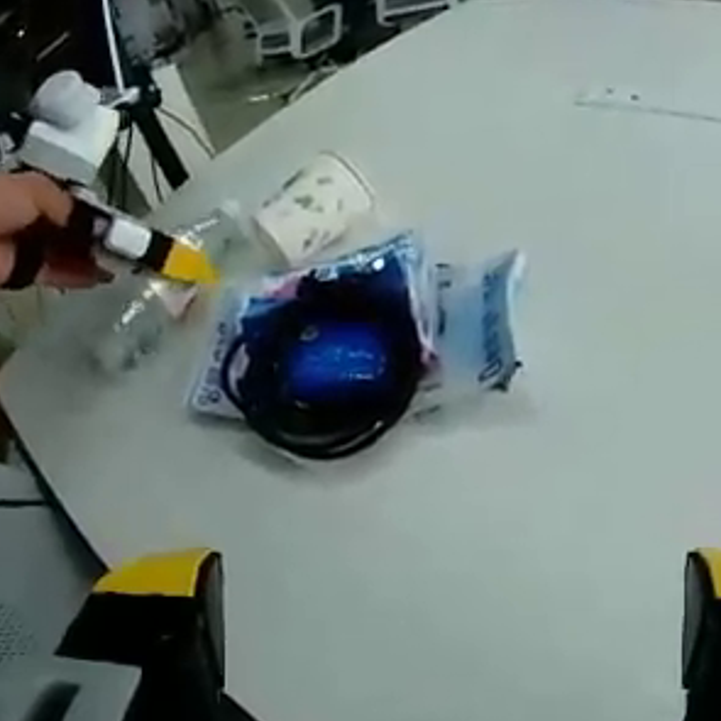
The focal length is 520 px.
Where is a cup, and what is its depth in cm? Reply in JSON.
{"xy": [326, 196], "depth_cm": 36.2}
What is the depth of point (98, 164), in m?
0.287
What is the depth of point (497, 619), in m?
0.187
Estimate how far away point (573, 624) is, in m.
0.177
